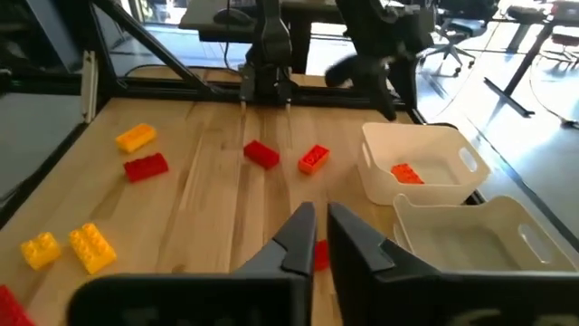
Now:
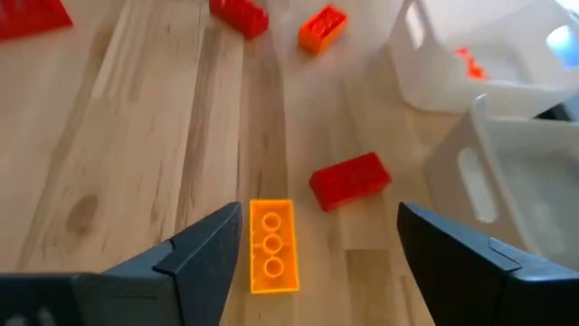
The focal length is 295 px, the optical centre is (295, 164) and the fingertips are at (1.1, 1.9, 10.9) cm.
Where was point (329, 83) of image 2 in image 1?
[319, 192]
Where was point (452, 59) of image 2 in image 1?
[387, 173]
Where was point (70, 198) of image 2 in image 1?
[169, 266]
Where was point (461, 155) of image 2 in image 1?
[394, 228]
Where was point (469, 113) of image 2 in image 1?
[393, 205]
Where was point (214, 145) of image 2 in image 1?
[249, 235]
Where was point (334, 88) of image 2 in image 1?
[322, 195]
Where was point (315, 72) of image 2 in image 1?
[309, 186]
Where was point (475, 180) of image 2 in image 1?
[403, 243]
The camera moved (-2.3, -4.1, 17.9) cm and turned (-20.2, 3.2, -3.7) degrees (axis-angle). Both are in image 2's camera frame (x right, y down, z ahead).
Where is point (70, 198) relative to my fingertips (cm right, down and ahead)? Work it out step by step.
In image 1: (169, 266)
Lens distortion: small
Corrected for the turn = (169, 266) rotated by (20.2, -3.2, 3.7) degrees = (153, 151)
Parallax in x = 153 - 70 = 83 px
Pixels from centre = 153 - 295 = -142 px
Depth = (focal length · move right - pixels from centre · move ahead) / parallax = (295 · (-2.3) - (-142) · 17.9) / 83 = (-678.5 - (-2541.8)) / 83 = 1863.3 / 83 = 22.4 cm
Right of the camera ≈ -17.4 cm
Down from the camera ≈ 2.7 cm
Offset = (right, down, depth) - fingertips = (-17.4, 2.7, 22.4) - (1.1, 1.9, 10.9) = (-18.5, 0.8, 11.5) cm
Would the fingertips close on that exact spot? no
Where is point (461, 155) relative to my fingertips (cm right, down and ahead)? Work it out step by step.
In image 1: (394, 228)
Lens distortion: small
Corrected for the turn = (394, 228) rotated by (20.2, -3.2, 3.7) degrees = (374, 128)
Parallax in x = 374 - 461 = -87 px
Pixels from centre = 374 - 295 = 79 px
Depth = (focal length · move right - pixels from centre · move ahead) / parallax = (295 · (-2.3) - 79 · 17.9) / (-87) = (-678.5 - 1414.1) / (-87) = -2092.6 / (-87) = 24.1 cm
Right of the camera = (x - centre x) · depth / focal length = (461 - 295) · 24.1 / 295 = 13.6 cm
Down from the camera = (y - centre y) · depth / focal length = (155 - 164) · 24.1 / 295 = -0.7 cm
Offset = (right, down, depth) - fingertips = (13.6, -0.7, 24.1) - (1.1, 1.9, 10.9) = (12.5, -2.6, 13.2) cm
Would the fingertips close on that exact spot? no
